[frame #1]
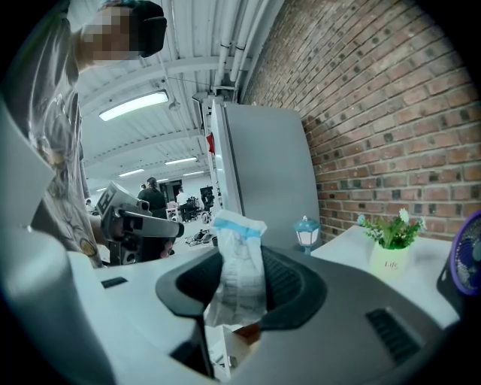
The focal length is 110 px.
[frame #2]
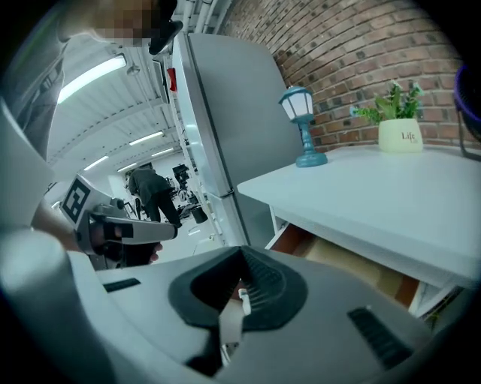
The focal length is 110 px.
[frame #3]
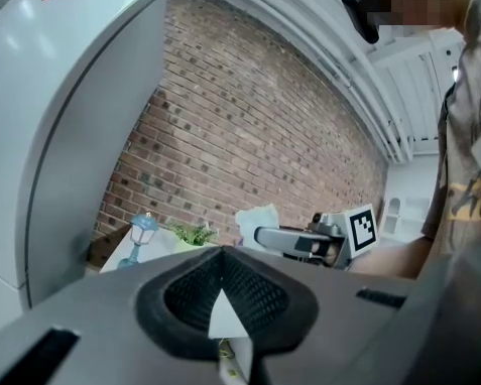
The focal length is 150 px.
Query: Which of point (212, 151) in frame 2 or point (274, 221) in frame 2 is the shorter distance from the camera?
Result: Point (274, 221) in frame 2
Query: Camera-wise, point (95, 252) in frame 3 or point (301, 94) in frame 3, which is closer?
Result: Point (95, 252) in frame 3
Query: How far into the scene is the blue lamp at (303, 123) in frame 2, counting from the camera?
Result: About 0.205 meters
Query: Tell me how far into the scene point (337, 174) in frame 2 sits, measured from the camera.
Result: About 0.137 meters
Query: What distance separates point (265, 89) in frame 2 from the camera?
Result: About 0.425 meters
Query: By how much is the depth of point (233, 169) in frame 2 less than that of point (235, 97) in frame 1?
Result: 1.046 meters
